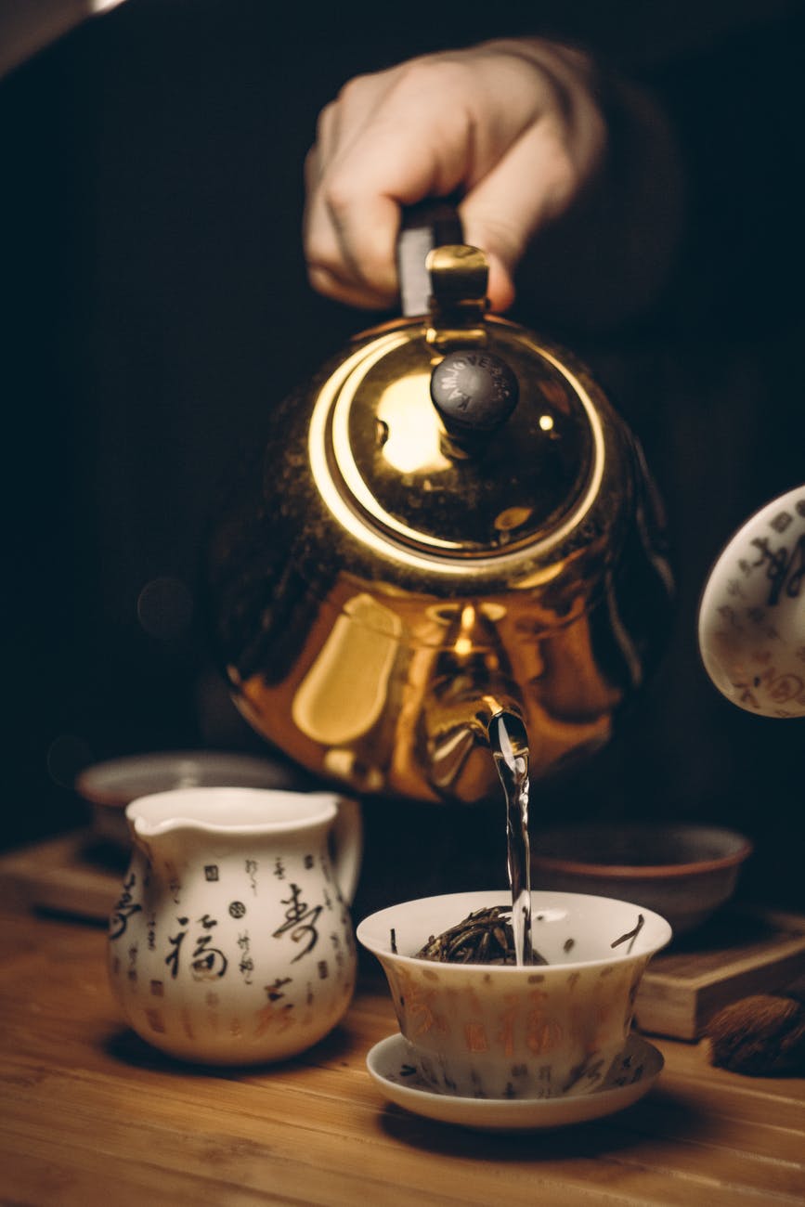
Camera distance of the white teacup with calligraphy @ (519, 1001) (inches)? Leave out the unit.
24.1
Check which of the gaiwan saucer and the dark ceramic bowl @ (644, 867) is farther from the camera.
dark ceramic bowl
Does the gold teapot appear deeper in the image than the point at (768, 364)? Write 1 for yes and 0 for no.
0
How far is the white ceramic pitcher from where the picture was taken (inches)? Leave out the unit.
26.9
Is the point at (535, 443) set back farther from the camera than the point at (629, 140)? Write 1 for yes and 0 for no.
0
Looking at this photo, what's the depth of the point at (422, 111) (inches)? Leave out the unit.
32.3
